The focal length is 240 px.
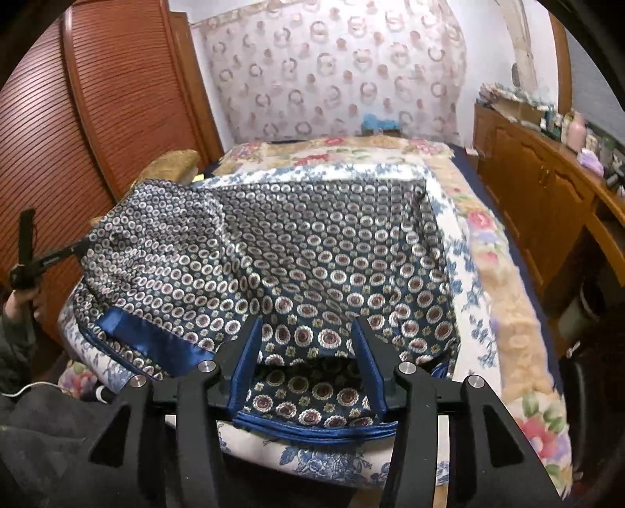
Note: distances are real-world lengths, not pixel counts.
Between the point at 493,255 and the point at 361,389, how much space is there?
639mm

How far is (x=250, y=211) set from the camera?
1.174 feet

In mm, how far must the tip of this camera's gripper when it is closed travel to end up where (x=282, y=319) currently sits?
55

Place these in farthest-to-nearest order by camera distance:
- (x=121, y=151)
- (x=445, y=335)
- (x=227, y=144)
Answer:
(x=227, y=144) → (x=121, y=151) → (x=445, y=335)

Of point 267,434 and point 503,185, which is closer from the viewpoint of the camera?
point 267,434

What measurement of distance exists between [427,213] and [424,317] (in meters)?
0.168

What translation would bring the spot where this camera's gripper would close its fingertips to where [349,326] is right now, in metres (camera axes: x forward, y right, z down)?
(0.042, 0.031, 0.013)

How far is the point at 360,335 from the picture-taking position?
0.098 metres

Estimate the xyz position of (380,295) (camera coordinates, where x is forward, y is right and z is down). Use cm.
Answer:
(21.1, 6.7, 3.3)

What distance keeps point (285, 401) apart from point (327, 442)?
49mm

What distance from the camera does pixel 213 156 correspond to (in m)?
1.456

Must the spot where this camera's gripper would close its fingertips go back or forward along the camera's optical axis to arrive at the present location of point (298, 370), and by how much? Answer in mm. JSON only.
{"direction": "forward", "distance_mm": 49}

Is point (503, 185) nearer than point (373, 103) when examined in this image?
Yes

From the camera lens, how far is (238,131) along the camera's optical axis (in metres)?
2.122

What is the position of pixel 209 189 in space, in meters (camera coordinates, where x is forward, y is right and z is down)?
(0.446, -0.196, -0.141)

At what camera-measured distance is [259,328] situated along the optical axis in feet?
0.358

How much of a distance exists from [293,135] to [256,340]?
7.504ft

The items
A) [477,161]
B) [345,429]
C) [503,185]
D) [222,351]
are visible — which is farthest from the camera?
[477,161]

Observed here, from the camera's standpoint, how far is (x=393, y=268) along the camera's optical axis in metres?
0.230

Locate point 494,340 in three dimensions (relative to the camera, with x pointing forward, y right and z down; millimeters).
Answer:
(160, 170, 74)

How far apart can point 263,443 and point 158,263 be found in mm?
282

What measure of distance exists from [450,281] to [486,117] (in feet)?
6.479

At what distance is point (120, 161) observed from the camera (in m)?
0.784

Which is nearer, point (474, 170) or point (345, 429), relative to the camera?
point (345, 429)

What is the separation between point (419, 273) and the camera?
212 millimetres

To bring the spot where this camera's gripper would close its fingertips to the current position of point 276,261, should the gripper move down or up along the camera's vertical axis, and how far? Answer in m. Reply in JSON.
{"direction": "up", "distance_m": 0.035}

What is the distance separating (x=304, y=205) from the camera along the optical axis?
0.346 m
